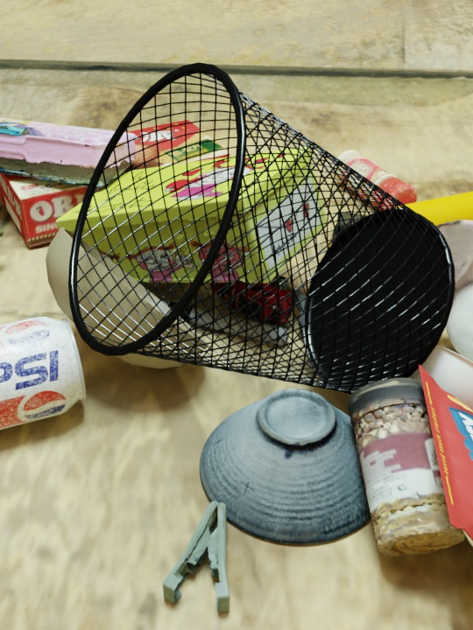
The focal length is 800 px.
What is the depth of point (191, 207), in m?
0.694
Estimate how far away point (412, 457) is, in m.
0.505
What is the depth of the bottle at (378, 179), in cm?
89.8
